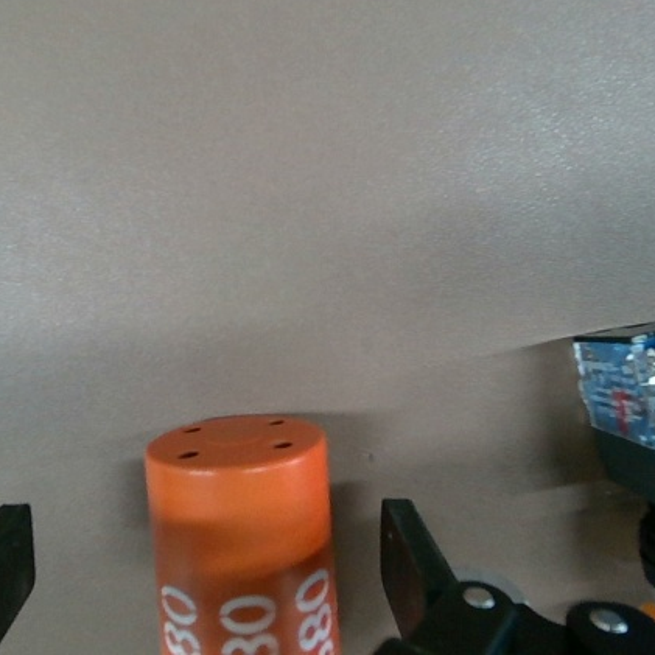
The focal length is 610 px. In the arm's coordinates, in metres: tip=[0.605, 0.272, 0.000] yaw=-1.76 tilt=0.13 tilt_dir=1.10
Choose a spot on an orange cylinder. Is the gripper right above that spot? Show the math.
Orange cylinder: pixel (237, 484)
Where the gripper would land: (209, 516)
Gap right in the picture ≈ 0.012 m
Gap up in the picture ≈ 0.021 m
Picture right, in the arm's axes = (cos(yaw), sin(yaw)) = (cos(-1.76), sin(-1.76)) = (-0.188, -0.982)
Picture up, in the arm's axes = (-sin(yaw), cos(yaw)) = (0.982, -0.188)
Move = gap right × picture right + gap up × picture up = 0.012 × (-0.188, -0.982) + 0.021 × (0.982, -0.188) = (0.018, -0.016) m
Goal = tip + move = (0.605, 0.272) + (0.018, -0.016) = (0.623, 0.256) m
Distance to move = √(0.018² + (-0.016)²) = 0.024 m
Lined up (within 0.02 m)? 0.024 ≥ 0.02, so no
